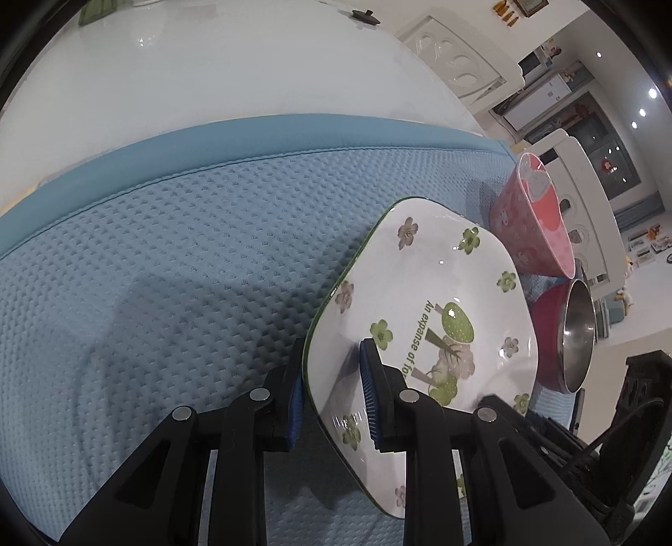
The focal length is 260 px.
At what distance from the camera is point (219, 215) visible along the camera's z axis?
0.121 m

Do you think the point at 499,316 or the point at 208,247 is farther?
the point at 499,316

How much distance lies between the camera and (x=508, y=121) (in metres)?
3.206

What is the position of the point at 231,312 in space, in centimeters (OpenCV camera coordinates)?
(-4.8, 1.5, 11.3)

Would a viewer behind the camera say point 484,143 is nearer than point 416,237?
No

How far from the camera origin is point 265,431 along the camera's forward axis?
0.213 feet

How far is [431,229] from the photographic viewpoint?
0.509 ft

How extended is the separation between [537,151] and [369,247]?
518 millimetres

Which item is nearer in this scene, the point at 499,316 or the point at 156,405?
the point at 156,405

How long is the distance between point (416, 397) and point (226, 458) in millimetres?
58

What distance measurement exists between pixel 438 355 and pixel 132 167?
0.217 meters

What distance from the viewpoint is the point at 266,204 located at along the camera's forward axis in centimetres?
13.4

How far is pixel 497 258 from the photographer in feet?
0.574

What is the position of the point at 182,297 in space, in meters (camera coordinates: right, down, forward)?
(-0.070, 0.008, 0.104)

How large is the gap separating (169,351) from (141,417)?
1.46 inches

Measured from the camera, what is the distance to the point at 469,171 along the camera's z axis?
0.244 m

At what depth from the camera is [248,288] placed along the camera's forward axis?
0.119 metres

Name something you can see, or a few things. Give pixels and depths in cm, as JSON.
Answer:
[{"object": "blue mat", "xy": [169, 251], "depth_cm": 10.6}]
